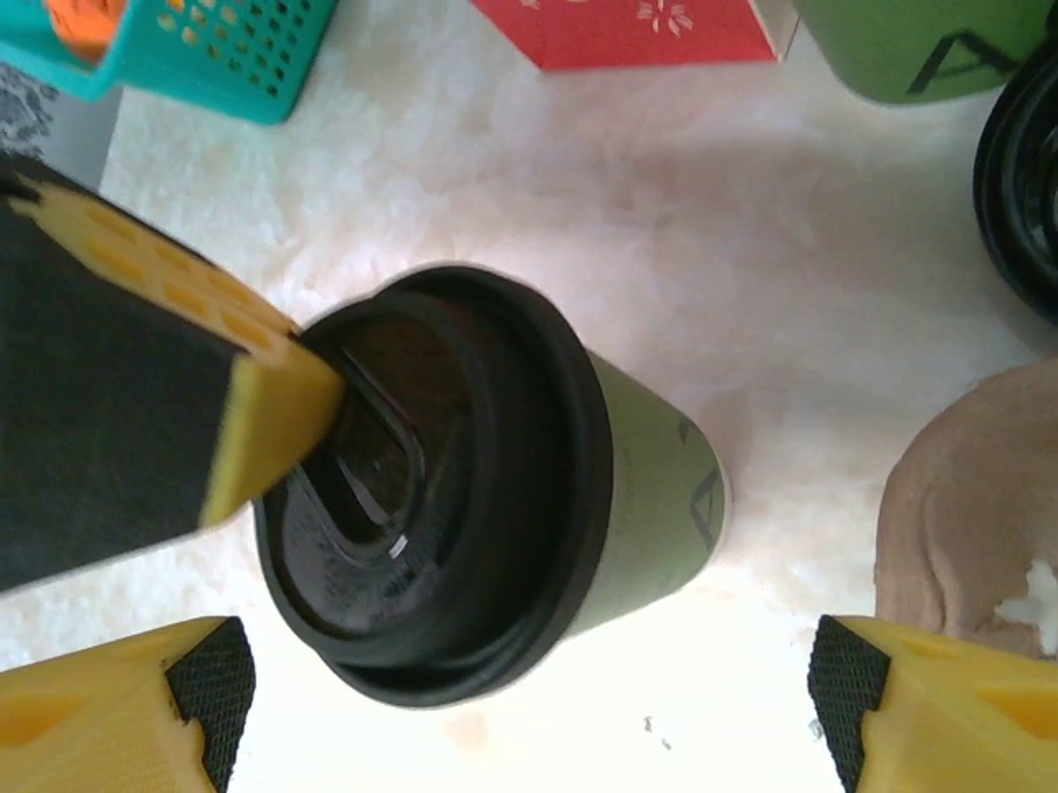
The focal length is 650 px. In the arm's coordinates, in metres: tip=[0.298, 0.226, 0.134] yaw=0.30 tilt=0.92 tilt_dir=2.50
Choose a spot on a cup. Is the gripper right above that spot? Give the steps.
Cup: at (501, 496)
Going straight down, the gripper lands at: (787, 606)
Offset right in the image ≈ -0.007 m
Offset up in the image ≈ 0.023 m
Image right, in the arm's axes = (cos(yaw), sin(yaw)) = (cos(0.30), sin(0.30)) = (0.955, 0.296)
Image up, in the arm's axes = (-sin(yaw), cos(yaw)) = (-0.296, 0.955)
Move = offset right × image right + offset up × image up = -0.007 × (0.955, 0.296) + 0.023 × (-0.296, 0.955) = (-0.013, 0.020) m
Target = tip + move = (0.298, 0.226) + (-0.013, 0.020) = (0.285, 0.246) m
Length of the move = √((-0.013)² + 0.020²) = 0.024 m
Lined up (within 0.02 m)? 0.024 ≥ 0.02, so no
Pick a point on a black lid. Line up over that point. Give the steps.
Black lid: at (1015, 172)
Going straight down, the gripper lands at: (787, 606)
Offset right in the image ≈ 0.070 m
Offset up in the image ≈ 0.102 m
Image right, in the arm's axes = (cos(yaw), sin(yaw)) = (cos(0.30), sin(0.30)) = (0.955, 0.296)
Image up, in the arm's axes = (-sin(yaw), cos(yaw)) = (-0.296, 0.955)
Move = offset right × image right + offset up × image up = 0.070 × (0.955, 0.296) + 0.102 × (-0.296, 0.955) = (0.037, 0.118) m
Target = tip + move = (0.298, 0.226) + (0.037, 0.118) = (0.335, 0.344) m
Length of the move = √(0.037² + 0.118²) = 0.124 m
Lined up to begin with (within 0.02 m)? 0.124 ≥ 0.02, so no
